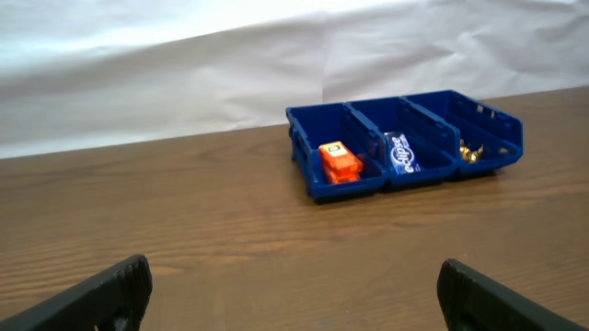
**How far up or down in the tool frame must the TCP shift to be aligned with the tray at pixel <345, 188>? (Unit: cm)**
Down 12.0 cm

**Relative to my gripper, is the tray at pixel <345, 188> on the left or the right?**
Right

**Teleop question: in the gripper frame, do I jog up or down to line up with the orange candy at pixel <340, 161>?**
Down

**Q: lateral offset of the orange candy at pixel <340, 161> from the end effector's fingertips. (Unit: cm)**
Right 5.0 cm

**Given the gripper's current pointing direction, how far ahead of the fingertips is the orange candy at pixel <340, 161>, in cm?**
About 29.5 cm

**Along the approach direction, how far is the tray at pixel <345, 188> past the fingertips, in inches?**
About 10.3 in

